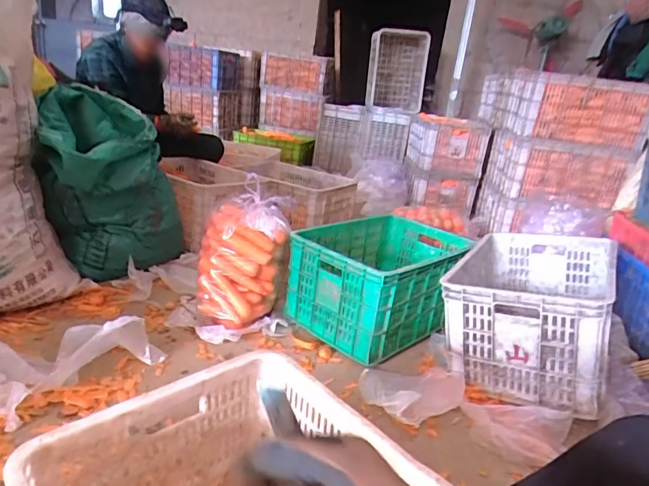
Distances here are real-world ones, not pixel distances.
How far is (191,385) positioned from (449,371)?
68.1 cm

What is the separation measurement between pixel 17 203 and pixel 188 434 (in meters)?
0.88

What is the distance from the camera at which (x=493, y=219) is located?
209.2 cm

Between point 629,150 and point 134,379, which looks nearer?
point 134,379

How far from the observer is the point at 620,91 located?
5.821 ft

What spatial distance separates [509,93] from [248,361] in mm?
1945

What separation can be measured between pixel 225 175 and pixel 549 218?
1319mm

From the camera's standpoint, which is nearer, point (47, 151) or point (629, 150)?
point (47, 151)

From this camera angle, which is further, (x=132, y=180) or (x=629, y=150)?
(x=629, y=150)

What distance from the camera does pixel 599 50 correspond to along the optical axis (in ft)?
7.84

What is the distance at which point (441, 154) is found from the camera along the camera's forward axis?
7.509 feet

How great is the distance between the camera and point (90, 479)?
55.8 cm

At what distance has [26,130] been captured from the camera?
1.18 meters

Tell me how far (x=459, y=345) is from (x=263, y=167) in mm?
1433

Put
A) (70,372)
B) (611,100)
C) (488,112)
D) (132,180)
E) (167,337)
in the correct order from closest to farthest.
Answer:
(70,372)
(167,337)
(132,180)
(611,100)
(488,112)

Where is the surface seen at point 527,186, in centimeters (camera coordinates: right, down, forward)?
(84.4, -23.4, 190.7)

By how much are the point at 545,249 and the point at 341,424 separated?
103.8 cm

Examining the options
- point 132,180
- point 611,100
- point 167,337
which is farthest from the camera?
point 611,100

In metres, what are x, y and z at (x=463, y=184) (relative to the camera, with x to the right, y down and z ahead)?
(0.722, -0.304, 2.394)

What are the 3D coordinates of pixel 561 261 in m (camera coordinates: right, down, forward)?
(0.699, 0.054, 1.355)

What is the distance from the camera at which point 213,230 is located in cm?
124.0

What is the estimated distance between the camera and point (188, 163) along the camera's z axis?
80.24 inches

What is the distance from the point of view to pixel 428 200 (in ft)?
7.93
